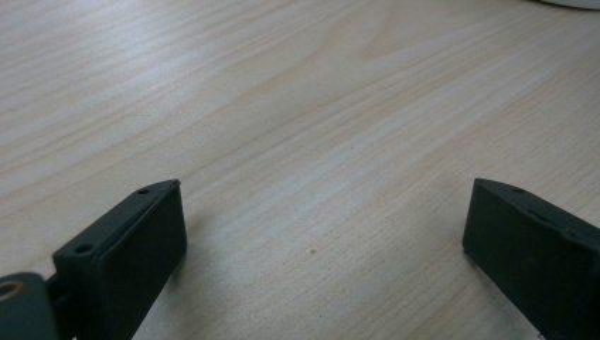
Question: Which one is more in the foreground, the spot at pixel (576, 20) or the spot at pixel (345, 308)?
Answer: spot at pixel (345, 308)

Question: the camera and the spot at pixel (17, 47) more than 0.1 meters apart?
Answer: yep

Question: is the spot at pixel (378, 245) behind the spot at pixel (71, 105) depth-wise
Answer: nope

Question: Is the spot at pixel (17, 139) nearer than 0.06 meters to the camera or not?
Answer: nope

